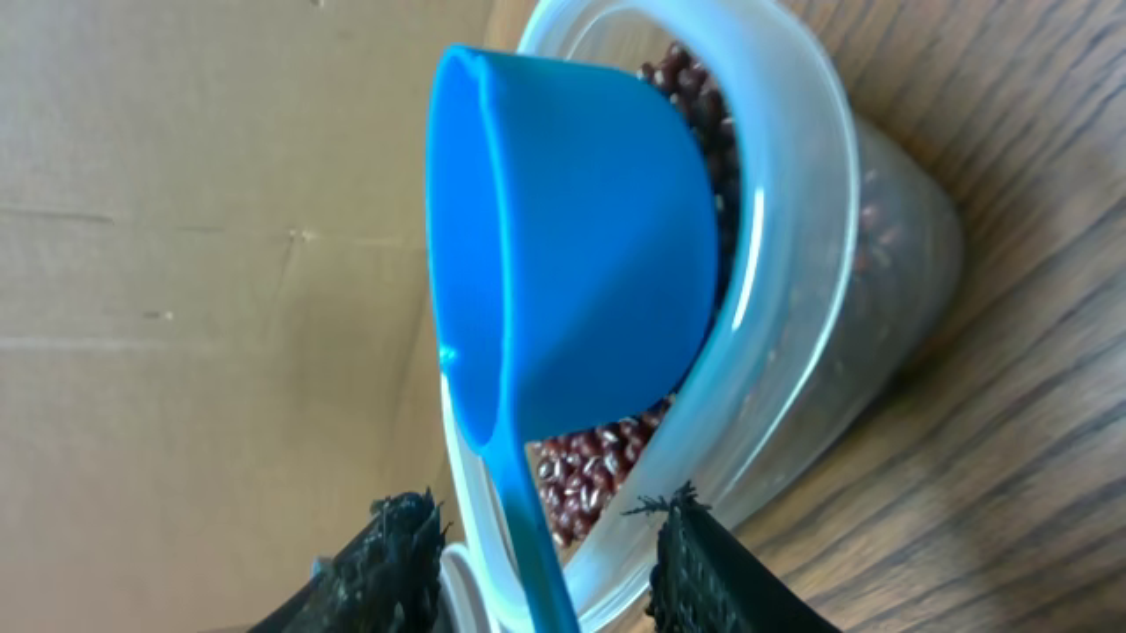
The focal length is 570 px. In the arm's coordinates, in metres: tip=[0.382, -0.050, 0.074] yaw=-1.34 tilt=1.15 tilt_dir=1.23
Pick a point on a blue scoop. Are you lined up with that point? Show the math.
Blue scoop: pixel (572, 211)
Where the gripper would land if lowered vertically: (625, 514)
Error right in the image ~ 0.003 m
Error up in the image ~ 0.052 m
Image right, in the arm's axes = (cos(yaw), sin(yaw)) = (cos(-1.34), sin(-1.34)) = (0.229, -0.973)
Image up, in the arm's axes = (-sin(yaw), cos(yaw)) = (0.973, 0.229)
Move = error right * image right + error up * image up = 0.003 * (0.229, -0.973) + 0.052 * (0.973, 0.229) = (0.051, 0.009) m
New position = tip + move = (0.382, -0.050) + (0.051, 0.009) = (0.433, -0.041) m
Length of the move = sqrt(0.051**2 + 0.009**2) = 0.052 m
Lined up (within 0.02 m)? 0.052 >= 0.02, so no
